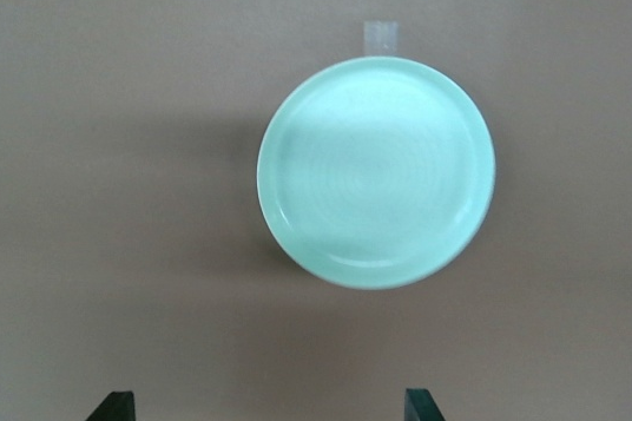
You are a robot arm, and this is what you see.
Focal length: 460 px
Could you tell me whether the green plate @ (375, 169) would fit into a gap 4 in wide? Nope.
For this image, determine the depth of the green plate @ (375, 169). (in inches) 14.5 in.
